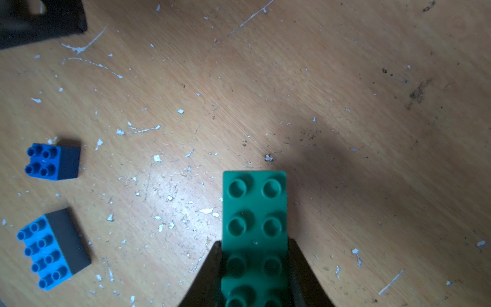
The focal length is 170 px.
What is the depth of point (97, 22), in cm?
18.8
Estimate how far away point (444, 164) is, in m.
0.159
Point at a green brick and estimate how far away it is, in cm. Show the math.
Location: (254, 242)
Edges: (222, 239), (287, 238)
Span in pixels = √((287 - 222)² + (239 - 238)²) = 65 px
True span ≈ 3.0 cm
Distance = focal length × true span / span in pixels = 170 × 3.0 / 65 = 7.8 cm
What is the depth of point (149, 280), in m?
0.180
